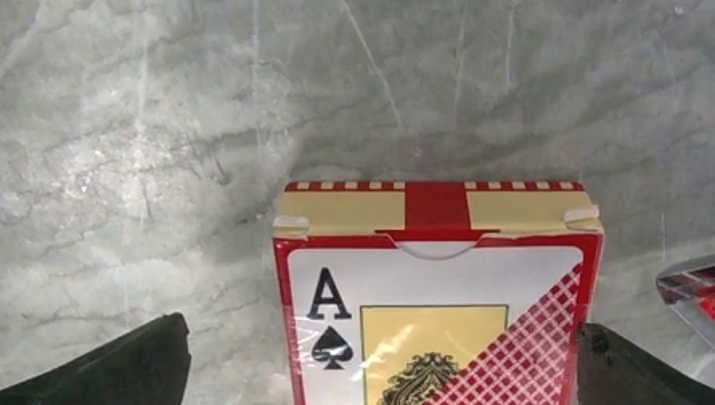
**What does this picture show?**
A boxed deck of playing cards with an ace of spades on its front sits on a scratched gray marbled surface between two dark gripper fingers, with part of a shiny, clear-and-red item at the right edge.

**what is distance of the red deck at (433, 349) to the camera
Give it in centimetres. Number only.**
15.1

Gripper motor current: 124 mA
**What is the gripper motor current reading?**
The gripper motor current is 124 mA.

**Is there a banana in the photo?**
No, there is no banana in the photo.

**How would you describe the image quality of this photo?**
The photo is somewhat soft and grainy, with bright glare on the surface at the left.

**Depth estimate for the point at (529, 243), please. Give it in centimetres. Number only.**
13.6

